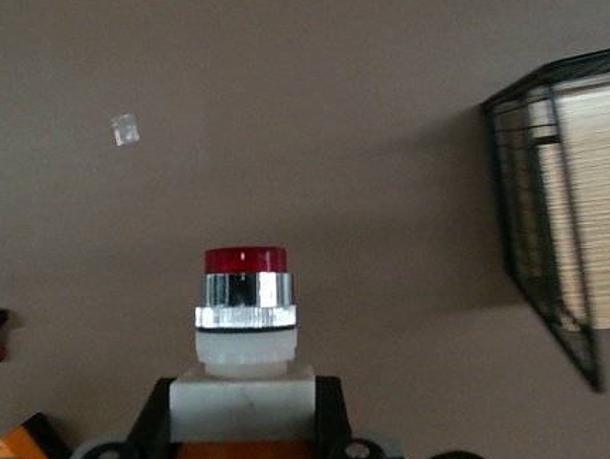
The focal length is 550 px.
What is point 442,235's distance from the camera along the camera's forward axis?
0.513 metres

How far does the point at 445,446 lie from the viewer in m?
0.546

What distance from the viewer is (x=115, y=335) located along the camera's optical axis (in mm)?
598

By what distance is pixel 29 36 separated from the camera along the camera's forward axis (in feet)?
1.843

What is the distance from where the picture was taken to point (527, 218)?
0.485 metres

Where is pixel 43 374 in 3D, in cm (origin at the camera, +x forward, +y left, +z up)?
(62.6, 30.1, -16.7)

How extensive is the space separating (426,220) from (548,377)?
18.1cm

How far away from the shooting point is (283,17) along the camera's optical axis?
0.507 metres

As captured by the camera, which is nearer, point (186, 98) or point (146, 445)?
point (146, 445)

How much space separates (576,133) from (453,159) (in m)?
0.176

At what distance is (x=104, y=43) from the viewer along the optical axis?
547 millimetres

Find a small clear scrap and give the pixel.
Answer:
(123, 128)

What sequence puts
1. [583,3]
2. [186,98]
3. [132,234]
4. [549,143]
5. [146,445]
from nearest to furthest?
1. [146,445]
2. [549,143]
3. [583,3]
4. [186,98]
5. [132,234]

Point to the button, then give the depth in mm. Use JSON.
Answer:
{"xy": [245, 322], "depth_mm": 143}

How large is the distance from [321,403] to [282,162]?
15.84 inches

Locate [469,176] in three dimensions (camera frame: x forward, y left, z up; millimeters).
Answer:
(499, -148, 48)

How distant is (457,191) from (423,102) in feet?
0.284

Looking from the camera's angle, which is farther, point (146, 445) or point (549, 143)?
point (549, 143)

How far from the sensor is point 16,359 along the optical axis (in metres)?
0.631
